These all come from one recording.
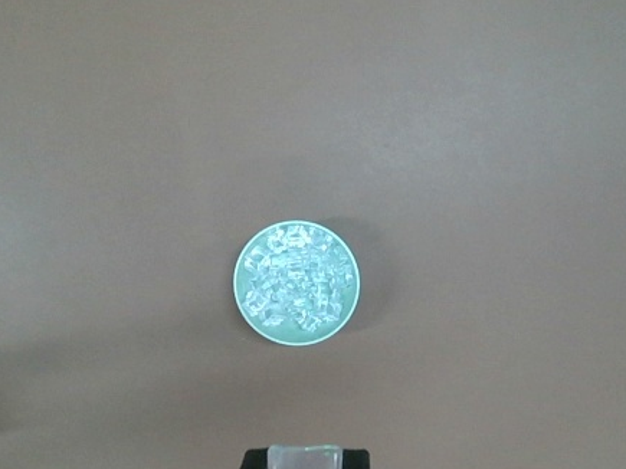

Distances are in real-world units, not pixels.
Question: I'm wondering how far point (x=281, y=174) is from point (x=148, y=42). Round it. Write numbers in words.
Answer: Twenty-one centimetres.

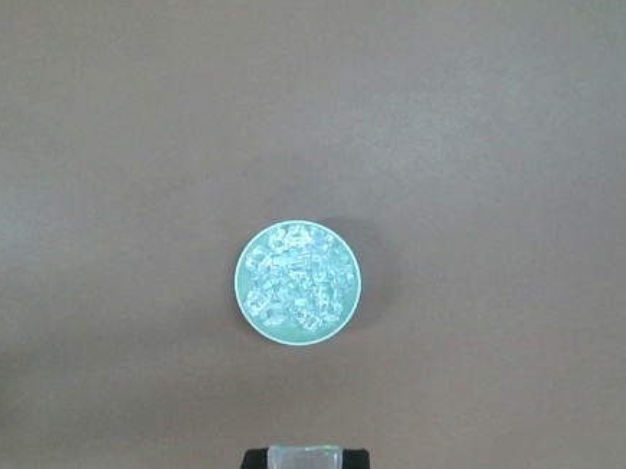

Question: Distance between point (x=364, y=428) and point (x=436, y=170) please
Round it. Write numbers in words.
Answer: Thirty-one centimetres.

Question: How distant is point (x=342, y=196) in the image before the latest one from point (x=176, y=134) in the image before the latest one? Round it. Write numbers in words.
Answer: Twenty centimetres.

